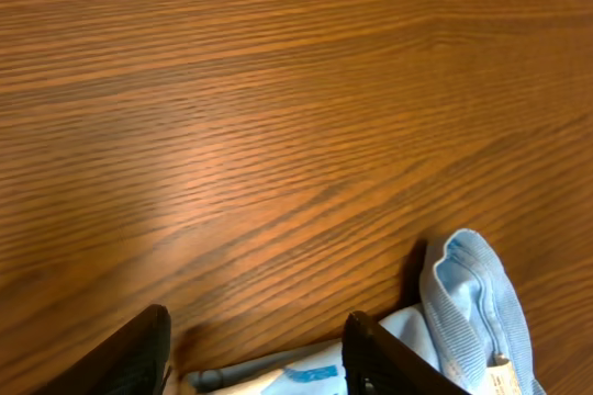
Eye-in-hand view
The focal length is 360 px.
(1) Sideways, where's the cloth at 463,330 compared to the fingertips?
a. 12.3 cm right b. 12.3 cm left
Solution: a
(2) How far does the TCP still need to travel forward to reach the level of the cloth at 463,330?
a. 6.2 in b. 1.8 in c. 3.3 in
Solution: c
